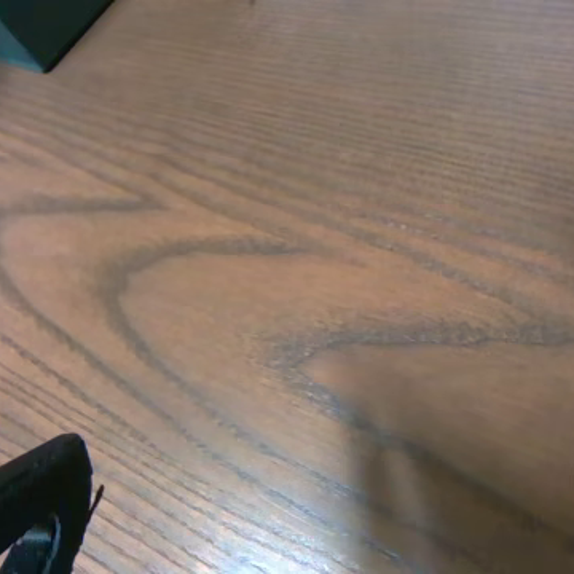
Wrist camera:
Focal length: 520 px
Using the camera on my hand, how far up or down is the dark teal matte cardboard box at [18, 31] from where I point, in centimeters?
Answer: Moving 8.2 cm up aligns it.
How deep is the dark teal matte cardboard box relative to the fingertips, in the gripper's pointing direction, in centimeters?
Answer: About 25.7 cm, forward only.
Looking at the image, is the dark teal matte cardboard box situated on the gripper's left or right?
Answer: Hmm, left.
